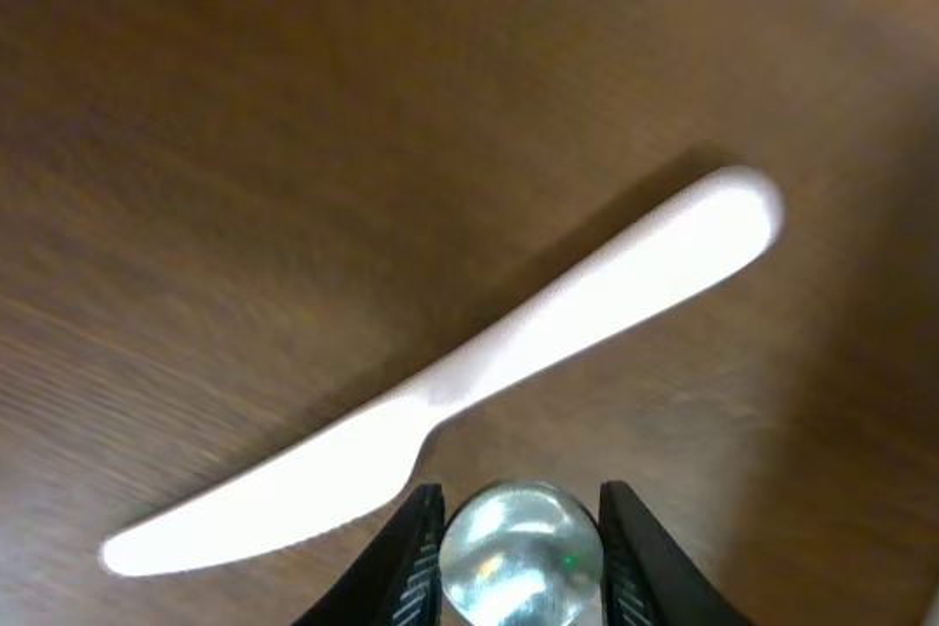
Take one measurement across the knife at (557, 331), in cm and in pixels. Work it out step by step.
Actual size ≈ 17.6 cm
Edges: (161, 572), (780, 197)
Apparent size = √((780 − 161)² + (572 − 197)²) = 724 px
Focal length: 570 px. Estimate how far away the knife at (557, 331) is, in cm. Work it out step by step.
Distance = focal length × actual size / apparent size = 570 × 17.6 / 724 = 13.9 cm
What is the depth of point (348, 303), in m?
0.13
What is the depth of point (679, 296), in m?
0.14
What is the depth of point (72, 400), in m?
0.13
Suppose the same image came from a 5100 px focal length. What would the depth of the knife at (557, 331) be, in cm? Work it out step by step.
Distance = focal length × actual size / apparent size = 5100 × 17.6 / 724 = 124.0 cm
